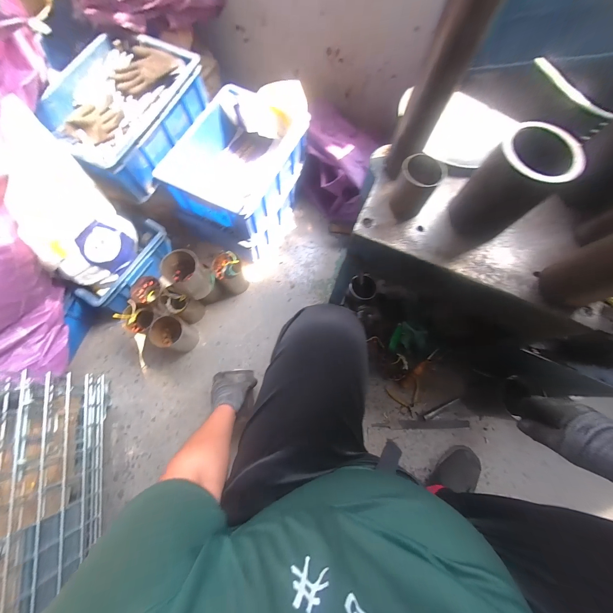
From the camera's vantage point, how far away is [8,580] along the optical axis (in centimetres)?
42.4

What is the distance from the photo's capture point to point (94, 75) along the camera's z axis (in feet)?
2.379

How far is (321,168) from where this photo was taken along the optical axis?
91.1cm

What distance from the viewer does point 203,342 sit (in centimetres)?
86.7

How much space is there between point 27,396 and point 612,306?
121.5 cm

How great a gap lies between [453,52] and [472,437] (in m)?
0.917

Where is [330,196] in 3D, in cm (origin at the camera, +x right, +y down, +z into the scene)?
(8.5, -39.1, 94.5)

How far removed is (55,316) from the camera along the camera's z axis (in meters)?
0.679

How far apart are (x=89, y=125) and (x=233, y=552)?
0.964 metres

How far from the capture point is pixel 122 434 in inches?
30.54

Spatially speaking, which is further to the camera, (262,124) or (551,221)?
(262,124)

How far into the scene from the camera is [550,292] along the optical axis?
522mm

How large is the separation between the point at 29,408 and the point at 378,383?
2.737 ft

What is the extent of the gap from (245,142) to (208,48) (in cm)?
41.2

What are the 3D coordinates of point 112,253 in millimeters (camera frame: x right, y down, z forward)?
(-533, -147, 729)

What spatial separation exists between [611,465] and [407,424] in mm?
518

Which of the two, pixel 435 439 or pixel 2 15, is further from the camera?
pixel 435 439

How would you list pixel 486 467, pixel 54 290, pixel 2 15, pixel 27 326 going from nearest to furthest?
pixel 2 15
pixel 27 326
pixel 54 290
pixel 486 467

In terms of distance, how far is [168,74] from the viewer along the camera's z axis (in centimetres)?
70.9

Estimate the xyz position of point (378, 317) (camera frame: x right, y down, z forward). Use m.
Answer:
(0.241, 0.037, 0.891)

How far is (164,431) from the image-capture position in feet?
2.578

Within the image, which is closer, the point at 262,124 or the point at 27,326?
the point at 27,326

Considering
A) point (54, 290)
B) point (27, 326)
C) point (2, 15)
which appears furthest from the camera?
point (54, 290)
